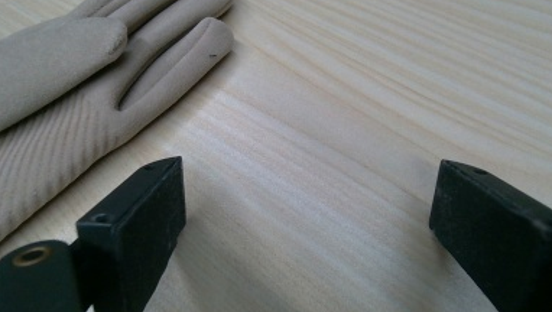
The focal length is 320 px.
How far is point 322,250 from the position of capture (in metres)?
0.100

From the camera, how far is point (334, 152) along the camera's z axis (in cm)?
11.7

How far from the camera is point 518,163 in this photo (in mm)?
114

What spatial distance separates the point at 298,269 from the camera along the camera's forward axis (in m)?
0.098

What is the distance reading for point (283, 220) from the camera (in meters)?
0.105

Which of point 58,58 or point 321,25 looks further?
point 321,25

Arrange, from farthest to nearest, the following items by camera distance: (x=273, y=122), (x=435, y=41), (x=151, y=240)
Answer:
(x=435, y=41) → (x=273, y=122) → (x=151, y=240)

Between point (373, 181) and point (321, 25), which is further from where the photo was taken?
point (321, 25)

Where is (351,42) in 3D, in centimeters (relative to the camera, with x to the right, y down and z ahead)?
(3.5, -5.2, 14.4)

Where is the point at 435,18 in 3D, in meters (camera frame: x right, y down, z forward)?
(0.078, -0.068, 0.152)

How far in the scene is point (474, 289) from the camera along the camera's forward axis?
9.5cm

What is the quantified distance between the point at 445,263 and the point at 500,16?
126 millimetres

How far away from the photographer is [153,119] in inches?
4.81

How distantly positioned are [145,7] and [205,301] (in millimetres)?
117

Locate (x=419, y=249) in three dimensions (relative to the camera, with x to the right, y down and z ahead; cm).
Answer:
(4.6, 3.0, 10.0)

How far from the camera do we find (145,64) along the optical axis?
0.404 feet

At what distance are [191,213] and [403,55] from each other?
113 mm

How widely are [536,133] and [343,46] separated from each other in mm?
84

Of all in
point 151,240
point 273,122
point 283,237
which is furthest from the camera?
point 273,122

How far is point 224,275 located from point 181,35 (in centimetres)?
10.0

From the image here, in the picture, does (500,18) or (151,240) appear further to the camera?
(500,18)

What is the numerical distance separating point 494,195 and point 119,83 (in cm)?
12.0

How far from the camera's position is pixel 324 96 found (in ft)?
0.425
